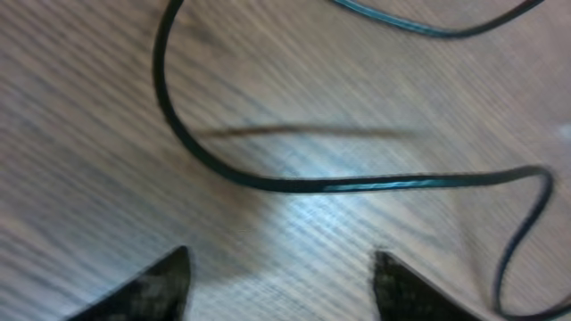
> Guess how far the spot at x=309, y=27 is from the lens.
16.0 centimetres
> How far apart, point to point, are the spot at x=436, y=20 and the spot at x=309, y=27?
8.4 centimetres
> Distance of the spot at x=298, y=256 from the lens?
16.5 centimetres
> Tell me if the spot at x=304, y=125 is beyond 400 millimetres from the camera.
No
